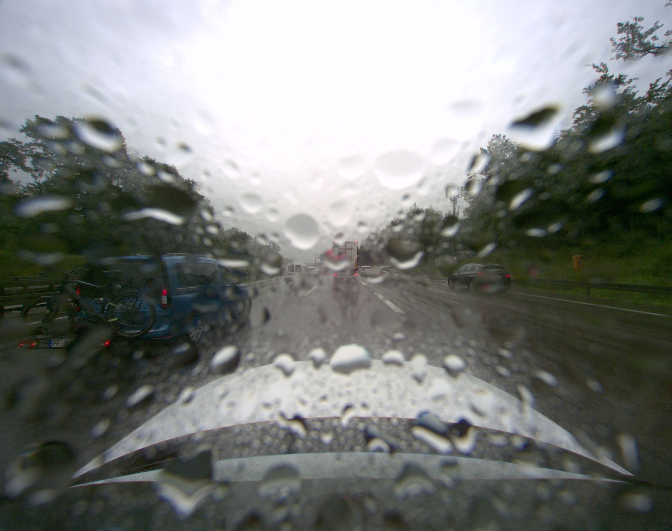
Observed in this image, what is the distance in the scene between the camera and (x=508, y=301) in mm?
10202

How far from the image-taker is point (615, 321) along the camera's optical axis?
6.57 m

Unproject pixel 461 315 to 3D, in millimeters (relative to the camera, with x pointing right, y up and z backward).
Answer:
(3573, -1519, -7444)

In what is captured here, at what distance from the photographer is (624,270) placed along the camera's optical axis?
13.6 m

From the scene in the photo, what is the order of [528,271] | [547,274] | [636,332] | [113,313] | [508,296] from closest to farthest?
1. [113,313]
2. [636,332]
3. [508,296]
4. [547,274]
5. [528,271]

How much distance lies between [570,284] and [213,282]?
16329mm

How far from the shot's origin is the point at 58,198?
39.8m

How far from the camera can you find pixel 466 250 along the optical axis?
6268cm

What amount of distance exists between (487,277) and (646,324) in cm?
634

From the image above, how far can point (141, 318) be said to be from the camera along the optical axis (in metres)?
3.60

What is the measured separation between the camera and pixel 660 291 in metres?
9.19

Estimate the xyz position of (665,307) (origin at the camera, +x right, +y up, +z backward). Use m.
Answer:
(11.52, -1.51, -8.91)

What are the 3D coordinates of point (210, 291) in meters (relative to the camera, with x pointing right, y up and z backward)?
(-2.89, -0.61, -5.61)

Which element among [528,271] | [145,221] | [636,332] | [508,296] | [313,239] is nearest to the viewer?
[636,332]

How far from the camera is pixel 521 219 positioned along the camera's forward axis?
82.7ft

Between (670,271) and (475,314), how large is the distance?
1140cm

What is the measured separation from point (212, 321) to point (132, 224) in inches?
2415

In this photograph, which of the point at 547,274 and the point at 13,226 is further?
the point at 13,226

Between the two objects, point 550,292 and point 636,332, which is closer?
point 636,332

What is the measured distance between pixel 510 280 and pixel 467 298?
2.73 meters

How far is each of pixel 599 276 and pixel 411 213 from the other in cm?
6502

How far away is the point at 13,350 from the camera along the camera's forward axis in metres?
3.22

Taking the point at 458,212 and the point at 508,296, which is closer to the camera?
the point at 508,296
